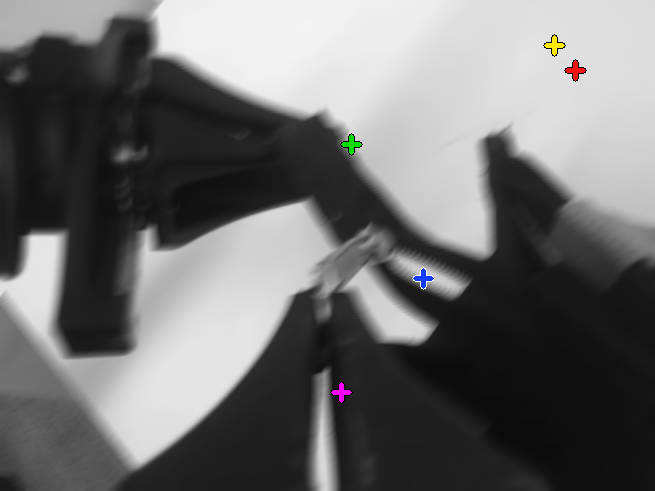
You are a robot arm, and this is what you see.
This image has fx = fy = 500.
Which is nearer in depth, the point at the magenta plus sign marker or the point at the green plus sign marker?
The point at the magenta plus sign marker, by the look of it.

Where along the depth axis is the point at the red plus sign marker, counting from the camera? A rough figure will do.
About 36 cm from the camera.

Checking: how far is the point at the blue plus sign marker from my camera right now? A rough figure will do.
The depth is 35 cm.

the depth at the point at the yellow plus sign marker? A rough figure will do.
It's 38 cm away.

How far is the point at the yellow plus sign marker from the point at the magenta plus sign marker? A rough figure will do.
It's about 38 cm.

